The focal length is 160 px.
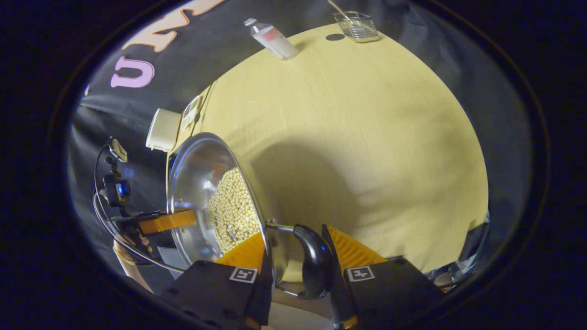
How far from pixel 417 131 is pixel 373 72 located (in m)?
0.156

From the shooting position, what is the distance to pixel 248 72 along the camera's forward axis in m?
0.409

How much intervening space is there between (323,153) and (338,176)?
0.049m

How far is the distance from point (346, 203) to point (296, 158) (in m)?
0.121

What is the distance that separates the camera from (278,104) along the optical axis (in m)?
0.313

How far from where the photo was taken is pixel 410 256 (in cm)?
14.5

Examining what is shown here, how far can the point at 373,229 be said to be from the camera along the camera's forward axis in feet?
0.617

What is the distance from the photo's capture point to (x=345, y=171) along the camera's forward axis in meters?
0.226

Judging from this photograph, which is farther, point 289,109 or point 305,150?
point 289,109

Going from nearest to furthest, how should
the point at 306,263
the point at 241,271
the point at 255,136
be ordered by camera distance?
the point at 241,271
the point at 306,263
the point at 255,136

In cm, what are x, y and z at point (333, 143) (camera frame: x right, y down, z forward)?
(6.5, -3.9, 24.1)

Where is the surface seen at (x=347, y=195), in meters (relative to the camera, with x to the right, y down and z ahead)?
(0.080, 0.051, 0.217)

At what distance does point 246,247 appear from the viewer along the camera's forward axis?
101 mm

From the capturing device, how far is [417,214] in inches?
6.25

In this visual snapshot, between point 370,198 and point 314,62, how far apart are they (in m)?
0.349

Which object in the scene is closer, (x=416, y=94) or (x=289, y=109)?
(x=416, y=94)

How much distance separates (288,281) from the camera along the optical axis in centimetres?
22.9

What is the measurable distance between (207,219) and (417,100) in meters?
0.458

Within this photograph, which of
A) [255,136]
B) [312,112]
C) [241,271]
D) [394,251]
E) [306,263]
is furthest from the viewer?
[255,136]

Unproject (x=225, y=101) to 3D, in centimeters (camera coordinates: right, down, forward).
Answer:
(-22.6, -23.6, 43.4)

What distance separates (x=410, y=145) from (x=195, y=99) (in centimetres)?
80.9

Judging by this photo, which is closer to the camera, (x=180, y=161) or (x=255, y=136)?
(x=180, y=161)

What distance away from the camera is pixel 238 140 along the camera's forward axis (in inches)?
14.02
